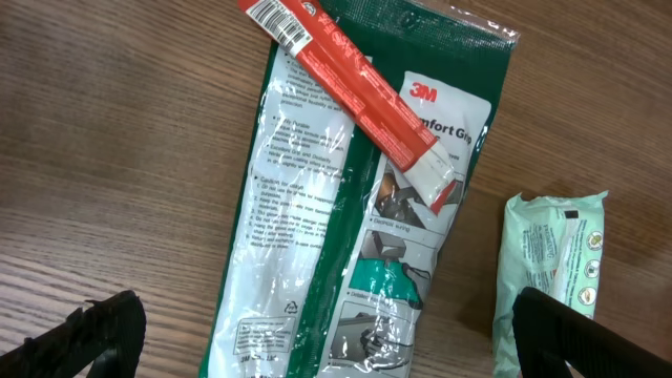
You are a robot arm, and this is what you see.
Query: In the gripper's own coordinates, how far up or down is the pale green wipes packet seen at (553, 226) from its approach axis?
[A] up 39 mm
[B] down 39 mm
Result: [B] down 39 mm
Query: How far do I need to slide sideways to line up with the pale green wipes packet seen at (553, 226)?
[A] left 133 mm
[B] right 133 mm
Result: [B] right 133 mm
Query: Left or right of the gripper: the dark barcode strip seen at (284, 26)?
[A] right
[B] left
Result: [B] left
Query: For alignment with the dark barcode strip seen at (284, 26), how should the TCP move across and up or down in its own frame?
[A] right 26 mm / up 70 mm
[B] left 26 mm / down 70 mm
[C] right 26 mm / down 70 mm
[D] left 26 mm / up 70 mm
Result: [D] left 26 mm / up 70 mm
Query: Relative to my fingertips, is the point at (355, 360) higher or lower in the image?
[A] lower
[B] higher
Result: [A] lower
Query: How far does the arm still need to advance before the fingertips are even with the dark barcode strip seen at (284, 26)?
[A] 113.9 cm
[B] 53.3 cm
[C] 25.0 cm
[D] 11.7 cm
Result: [D] 11.7 cm
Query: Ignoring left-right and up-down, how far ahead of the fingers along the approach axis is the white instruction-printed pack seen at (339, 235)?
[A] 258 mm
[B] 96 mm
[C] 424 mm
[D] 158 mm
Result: [B] 96 mm
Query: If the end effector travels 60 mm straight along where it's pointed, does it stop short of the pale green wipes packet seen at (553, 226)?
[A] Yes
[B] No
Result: [A] Yes
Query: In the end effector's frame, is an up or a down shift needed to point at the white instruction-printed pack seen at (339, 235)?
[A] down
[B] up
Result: [A] down
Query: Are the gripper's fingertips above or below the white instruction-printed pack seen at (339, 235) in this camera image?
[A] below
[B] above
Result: [A] below
